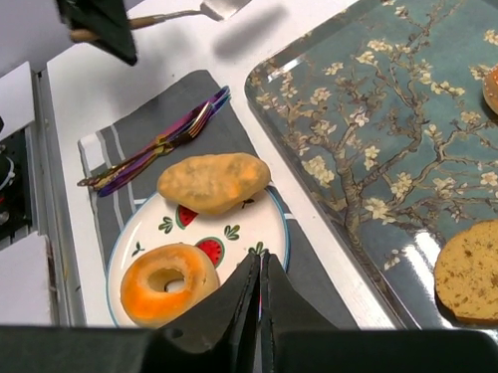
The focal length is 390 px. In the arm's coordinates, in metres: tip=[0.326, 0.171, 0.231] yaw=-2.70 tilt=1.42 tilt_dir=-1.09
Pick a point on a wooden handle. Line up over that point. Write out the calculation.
Wooden handle: at (80, 35)
Going straight down, the gripper lands at: (342, 360)
Gap right in the image: about -0.261 m
Gap up in the image: about 0.355 m
Image right, in the arm's axes = (cos(yaw), sin(yaw)) = (cos(-2.70), sin(-2.70)) = (-0.904, -0.427)
Image up, in the arm's axes = (-sin(yaw), cos(yaw)) = (0.427, -0.904)
Move = gap right * image right + gap up * image up = -0.261 * (-0.904, -0.427) + 0.355 * (0.427, -0.904) = (0.388, -0.209) m
Goal = tip + move = (0.326, 0.171) + (0.388, -0.209) = (0.714, -0.038) m
Length of the move = sqrt(0.388^2 + (-0.209)^2) = 0.441 m
Already lined up (within 0.02 m)? 0.441 >= 0.02, so no
